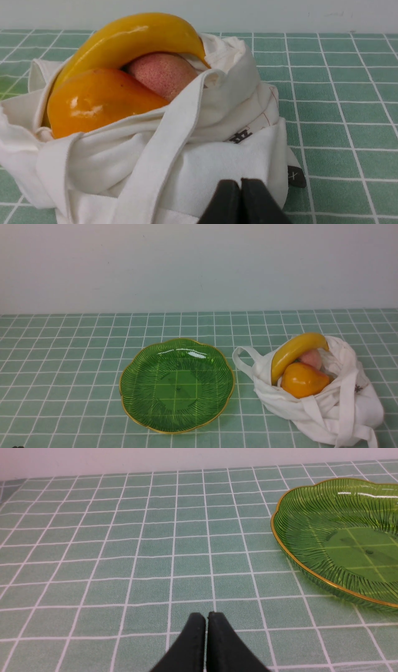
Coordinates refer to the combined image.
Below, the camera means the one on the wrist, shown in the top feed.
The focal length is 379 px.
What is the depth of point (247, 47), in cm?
34.7
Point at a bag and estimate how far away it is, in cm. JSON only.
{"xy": [119, 161], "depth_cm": 25.3}
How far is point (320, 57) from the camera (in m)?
0.520
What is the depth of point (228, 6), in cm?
55.3
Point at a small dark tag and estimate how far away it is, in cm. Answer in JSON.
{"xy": [296, 176], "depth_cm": 32.5}
